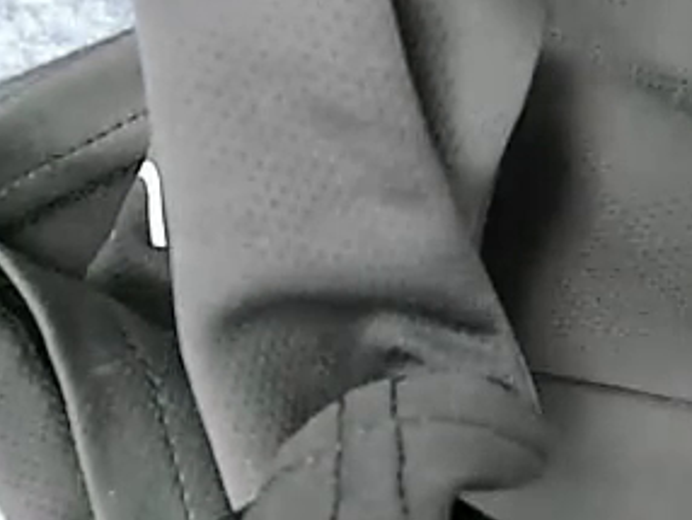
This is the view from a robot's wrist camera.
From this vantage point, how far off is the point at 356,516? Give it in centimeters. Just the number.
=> 11.1
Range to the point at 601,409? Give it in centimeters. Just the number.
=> 16.4
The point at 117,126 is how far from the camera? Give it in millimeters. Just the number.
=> 158
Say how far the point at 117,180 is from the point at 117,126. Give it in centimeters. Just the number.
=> 0.8
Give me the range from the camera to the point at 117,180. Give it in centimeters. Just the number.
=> 16.1
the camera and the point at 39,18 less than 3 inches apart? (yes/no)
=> no
